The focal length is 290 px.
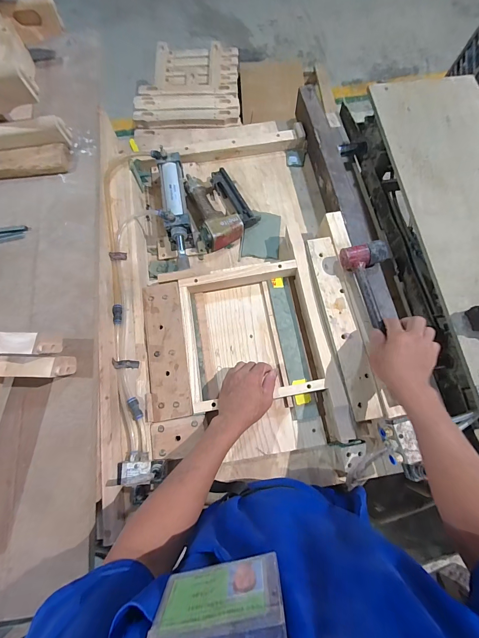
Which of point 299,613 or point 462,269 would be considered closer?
point 299,613

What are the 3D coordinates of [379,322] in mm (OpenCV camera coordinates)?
(276, 6, 563)

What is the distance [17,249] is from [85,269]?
0.484 feet

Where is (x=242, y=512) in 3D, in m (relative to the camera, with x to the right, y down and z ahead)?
(0.004, 0.266, 0.392)

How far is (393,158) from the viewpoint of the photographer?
2.166 feet

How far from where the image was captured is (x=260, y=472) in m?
0.583

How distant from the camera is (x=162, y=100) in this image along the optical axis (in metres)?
1.377

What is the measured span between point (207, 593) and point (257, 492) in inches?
9.26

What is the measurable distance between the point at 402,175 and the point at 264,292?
40.4 centimetres

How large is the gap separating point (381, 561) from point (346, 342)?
37.7 cm

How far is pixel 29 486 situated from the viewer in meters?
0.438

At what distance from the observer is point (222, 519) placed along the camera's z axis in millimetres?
391

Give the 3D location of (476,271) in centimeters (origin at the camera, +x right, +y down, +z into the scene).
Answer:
(48.5, -9.7, 58.2)

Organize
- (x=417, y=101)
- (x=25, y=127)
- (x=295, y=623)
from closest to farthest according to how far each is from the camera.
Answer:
(x=295, y=623), (x=25, y=127), (x=417, y=101)

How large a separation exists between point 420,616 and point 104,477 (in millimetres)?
444

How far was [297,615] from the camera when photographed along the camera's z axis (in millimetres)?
211

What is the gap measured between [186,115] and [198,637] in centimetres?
165.1

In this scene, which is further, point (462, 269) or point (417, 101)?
point (417, 101)

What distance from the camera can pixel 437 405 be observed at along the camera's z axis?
0.430 metres

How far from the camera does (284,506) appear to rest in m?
0.407

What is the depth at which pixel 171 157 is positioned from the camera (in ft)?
2.374

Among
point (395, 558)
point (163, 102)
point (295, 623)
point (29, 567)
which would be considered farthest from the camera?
point (163, 102)

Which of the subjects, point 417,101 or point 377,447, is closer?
point 377,447
